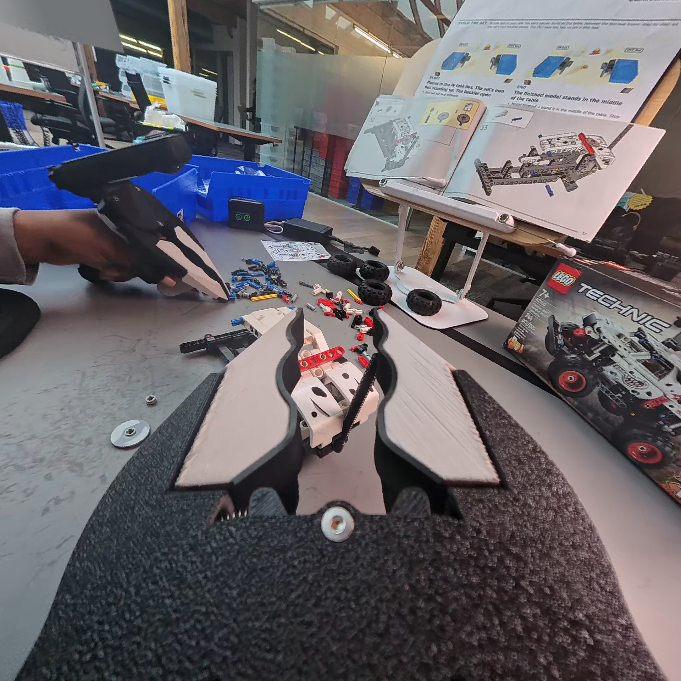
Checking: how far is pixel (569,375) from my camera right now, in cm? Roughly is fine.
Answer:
About 33 cm
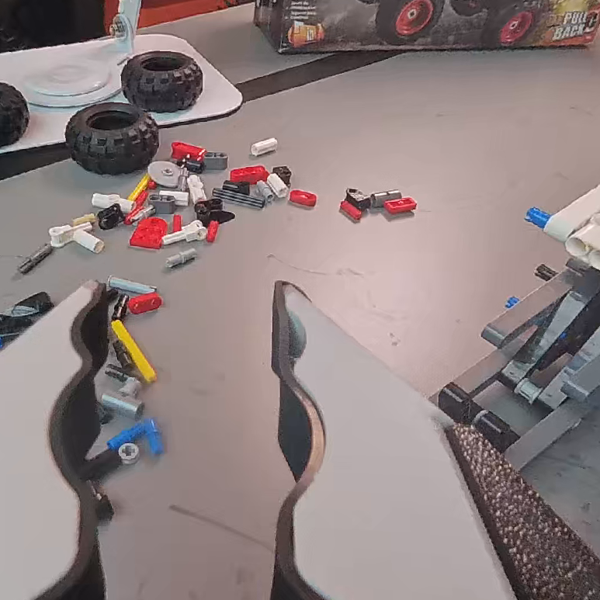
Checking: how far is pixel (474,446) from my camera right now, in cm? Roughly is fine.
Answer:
About 9 cm
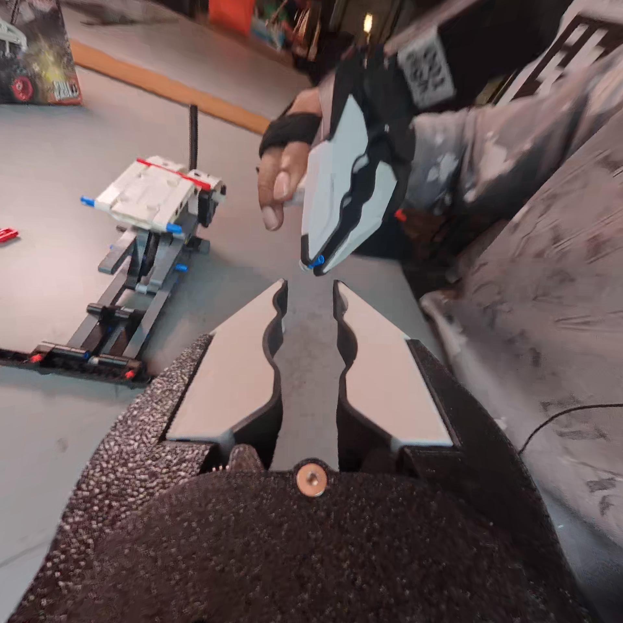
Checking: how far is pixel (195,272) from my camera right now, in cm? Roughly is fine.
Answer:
About 26 cm
